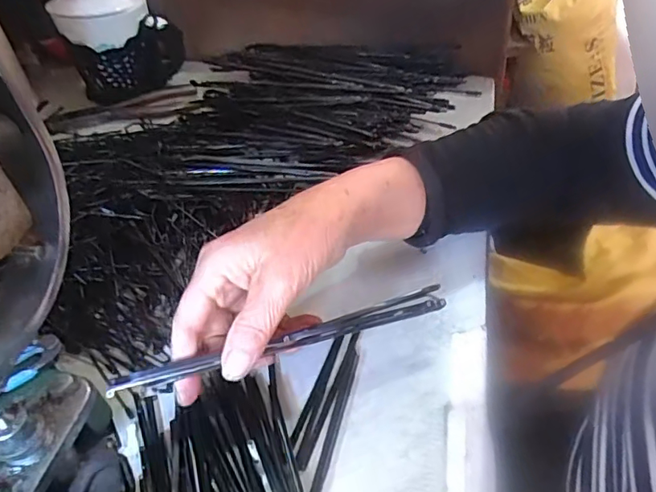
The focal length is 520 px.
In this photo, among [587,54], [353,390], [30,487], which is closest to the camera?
[30,487]

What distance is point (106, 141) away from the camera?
0.515 metres

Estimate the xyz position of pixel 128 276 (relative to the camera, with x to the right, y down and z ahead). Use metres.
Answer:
(-0.140, 0.022, 0.382)

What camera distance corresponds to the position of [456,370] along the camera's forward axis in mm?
316

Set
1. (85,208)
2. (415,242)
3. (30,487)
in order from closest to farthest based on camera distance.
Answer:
1. (30,487)
2. (415,242)
3. (85,208)

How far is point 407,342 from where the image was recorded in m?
0.333

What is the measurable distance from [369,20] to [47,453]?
0.493 metres

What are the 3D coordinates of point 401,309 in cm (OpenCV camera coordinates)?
(4.4, 3.8, 31.1)

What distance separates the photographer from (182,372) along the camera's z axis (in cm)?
28.4

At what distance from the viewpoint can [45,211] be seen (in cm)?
25.6

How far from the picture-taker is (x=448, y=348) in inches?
12.89

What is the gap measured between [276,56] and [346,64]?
82mm

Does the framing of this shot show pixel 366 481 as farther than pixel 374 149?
No

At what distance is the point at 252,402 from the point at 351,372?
6.1 cm

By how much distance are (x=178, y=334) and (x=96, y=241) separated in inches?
5.86

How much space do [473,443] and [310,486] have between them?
9.0cm

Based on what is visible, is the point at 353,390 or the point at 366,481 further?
the point at 353,390

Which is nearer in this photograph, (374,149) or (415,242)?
(415,242)

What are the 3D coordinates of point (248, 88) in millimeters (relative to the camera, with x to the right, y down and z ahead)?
(-83, -167, 563)

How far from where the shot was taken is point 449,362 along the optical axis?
1.050ft

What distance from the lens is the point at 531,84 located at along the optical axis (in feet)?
4.989

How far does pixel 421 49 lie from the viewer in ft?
1.929

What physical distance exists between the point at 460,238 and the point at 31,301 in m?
0.273
